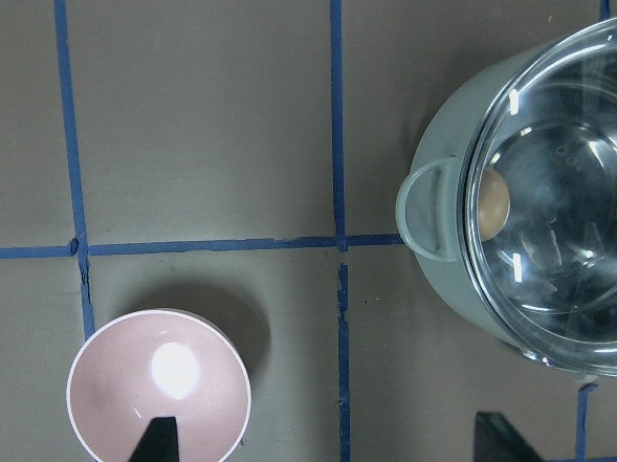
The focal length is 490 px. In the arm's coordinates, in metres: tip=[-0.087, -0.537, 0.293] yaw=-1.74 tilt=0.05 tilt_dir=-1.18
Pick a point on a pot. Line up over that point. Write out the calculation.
Pot: pixel (506, 204)
Spot straight below the gripper: (286, 286)
Gap right in the image: about 0.172 m
Gap up in the image: about 0.073 m
Image right, in the arm's axes = (cos(yaw), sin(yaw)) = (cos(-1.74), sin(-1.74)) = (-0.168, -0.986)
Image up, in the arm's axes = (-sin(yaw), cos(yaw)) = (0.986, -0.168)
Move = gap right * image right + gap up * image up = 0.172 * (-0.168, -0.986) + 0.073 * (0.986, -0.168) = (0.043, -0.182) m
Target = tip + move = (-0.087, -0.537) + (0.043, -0.182) = (-0.044, -0.719) m
Length of the move = sqrt(0.043^2 + (-0.182)^2) = 0.187 m
Lined up to begin with (within 0.02 m)? 0.187 >= 0.02, so no
